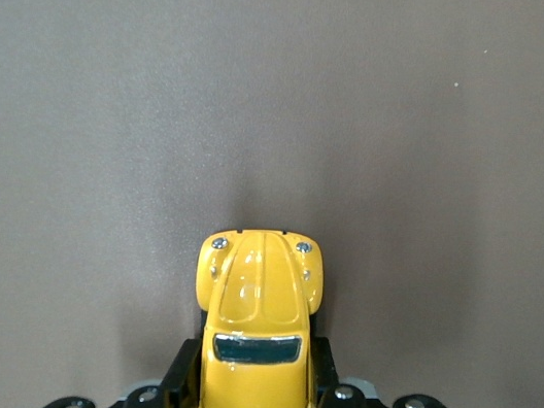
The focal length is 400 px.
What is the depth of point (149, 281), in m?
0.162
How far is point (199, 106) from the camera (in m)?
0.161
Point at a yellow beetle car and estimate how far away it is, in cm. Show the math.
Location: (260, 276)
Edge pixels: (202, 340), (309, 341)
Size in the image = √((309 − 202)² + (341 − 340)²) = 107 px
Real size ≈ 3.5 cm
Depth = focal length × real size / size in the image = 400 × 3.5 / 107 = 13.1 cm
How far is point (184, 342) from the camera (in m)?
0.158
